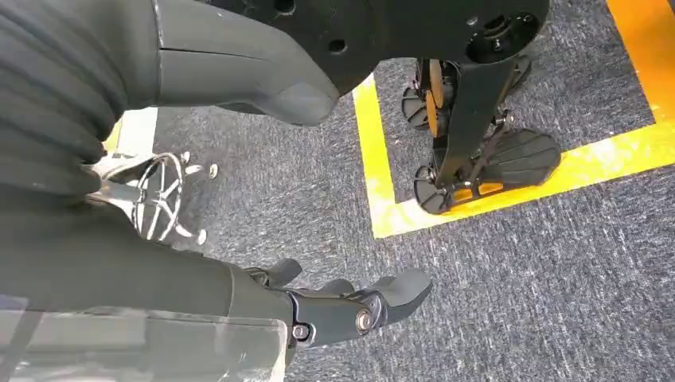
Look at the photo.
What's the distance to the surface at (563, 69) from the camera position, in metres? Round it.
0.64 metres from the camera.
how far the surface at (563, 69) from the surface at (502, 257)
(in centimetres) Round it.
Somewhere around 37 centimetres.
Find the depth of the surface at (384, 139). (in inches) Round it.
33 inches.
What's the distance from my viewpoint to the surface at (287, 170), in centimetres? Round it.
Somewhere near 100 centimetres.
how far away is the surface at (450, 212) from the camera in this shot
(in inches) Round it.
28 inches, roughly.
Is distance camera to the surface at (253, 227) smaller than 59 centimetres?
No.
